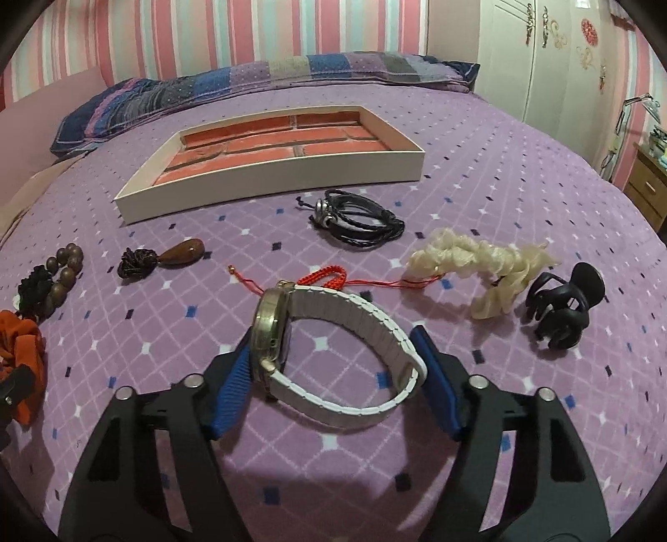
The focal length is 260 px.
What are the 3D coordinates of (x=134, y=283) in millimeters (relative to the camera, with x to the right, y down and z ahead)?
(-152, 14, 155)

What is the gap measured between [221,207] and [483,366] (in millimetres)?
242

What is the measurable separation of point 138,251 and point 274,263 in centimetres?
11.3

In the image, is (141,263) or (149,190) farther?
(149,190)

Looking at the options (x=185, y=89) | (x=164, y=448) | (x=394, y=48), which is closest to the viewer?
(x=164, y=448)

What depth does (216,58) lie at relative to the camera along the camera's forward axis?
3.626 ft

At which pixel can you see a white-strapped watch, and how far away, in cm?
(346, 350), 12.3 cm

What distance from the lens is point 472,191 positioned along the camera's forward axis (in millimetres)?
241

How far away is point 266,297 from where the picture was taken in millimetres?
104

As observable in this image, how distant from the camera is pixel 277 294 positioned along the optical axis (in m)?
0.107

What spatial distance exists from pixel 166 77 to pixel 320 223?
1.865 metres

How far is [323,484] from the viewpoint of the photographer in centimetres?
7.6

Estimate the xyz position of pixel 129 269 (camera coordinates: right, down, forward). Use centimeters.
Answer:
(-15.5, 0.3, 15.2)

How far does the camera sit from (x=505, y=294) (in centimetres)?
11.1

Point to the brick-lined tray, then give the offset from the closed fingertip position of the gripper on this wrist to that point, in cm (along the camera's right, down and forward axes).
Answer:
[267, 187], offset (-6.3, -11.0, 10.2)

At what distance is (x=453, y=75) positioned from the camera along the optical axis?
0.895 metres

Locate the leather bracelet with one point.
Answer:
(359, 217)

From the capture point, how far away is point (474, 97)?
859 millimetres

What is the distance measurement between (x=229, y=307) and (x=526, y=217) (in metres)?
0.276

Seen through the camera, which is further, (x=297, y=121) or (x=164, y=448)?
(x=297, y=121)

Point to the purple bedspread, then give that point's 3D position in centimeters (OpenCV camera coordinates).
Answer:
(480,175), at (18.4, -11.3, 27.1)
